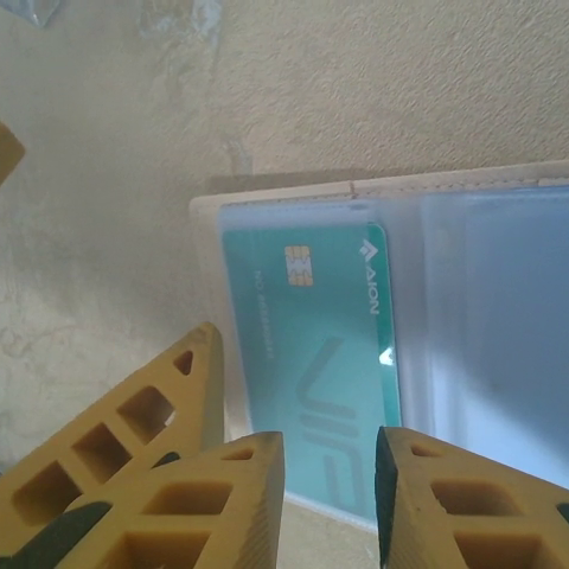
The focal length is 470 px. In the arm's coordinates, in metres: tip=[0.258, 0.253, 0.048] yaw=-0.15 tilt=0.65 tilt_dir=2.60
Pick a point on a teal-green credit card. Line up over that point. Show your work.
Teal-green credit card: pixel (311, 356)
Going straight down, the gripper lands at: (406, 389)
Error right in the image ~ -0.030 m
Error up in the image ~ 0.002 m
Image right, in the arm's axes = (cos(yaw), sin(yaw)) = (cos(-0.15), sin(-0.15)) = (0.989, -0.149)
Image up, in the arm's axes = (-sin(yaw), cos(yaw)) = (0.149, 0.989)
Move = error right * image right + error up * image up = -0.030 * (0.989, -0.149) + 0.002 * (0.149, 0.989) = (-0.029, 0.006) m
New position = tip + move = (0.258, 0.253) + (-0.029, 0.006) = (0.229, 0.259) m
Length of the move = sqrt((-0.029)**2 + 0.006**2) = 0.030 m
Lined up already (within 0.02 m)? 0.030 >= 0.02, so no
